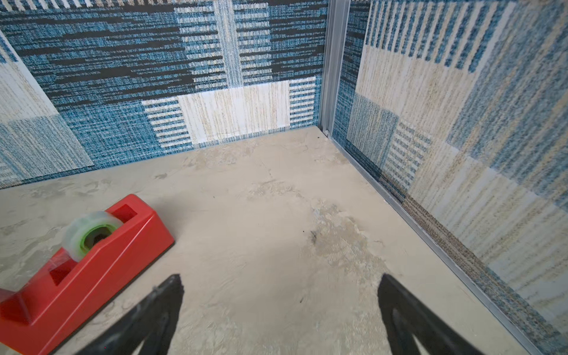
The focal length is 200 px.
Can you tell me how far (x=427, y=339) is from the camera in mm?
66

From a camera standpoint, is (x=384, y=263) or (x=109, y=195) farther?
(x=109, y=195)

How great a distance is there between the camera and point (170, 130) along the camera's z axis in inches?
18.13

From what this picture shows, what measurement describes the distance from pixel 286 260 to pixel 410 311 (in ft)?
0.67

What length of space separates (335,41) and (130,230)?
0.49 m

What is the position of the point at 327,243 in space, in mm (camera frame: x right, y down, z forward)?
(67, 89, 284)

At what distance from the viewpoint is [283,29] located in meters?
0.42

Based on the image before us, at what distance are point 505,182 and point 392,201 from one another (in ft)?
0.57

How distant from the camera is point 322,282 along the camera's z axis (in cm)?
24.7

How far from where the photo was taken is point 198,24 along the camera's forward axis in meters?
0.37

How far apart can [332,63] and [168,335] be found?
1.672ft

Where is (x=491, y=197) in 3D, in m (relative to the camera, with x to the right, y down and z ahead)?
(0.253, 0.024, 0.238)

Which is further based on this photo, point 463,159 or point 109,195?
point 109,195

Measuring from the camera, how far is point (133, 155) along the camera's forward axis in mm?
464

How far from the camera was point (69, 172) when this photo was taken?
1.444 feet

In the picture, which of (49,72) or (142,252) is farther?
(49,72)

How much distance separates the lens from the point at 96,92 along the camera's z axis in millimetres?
381
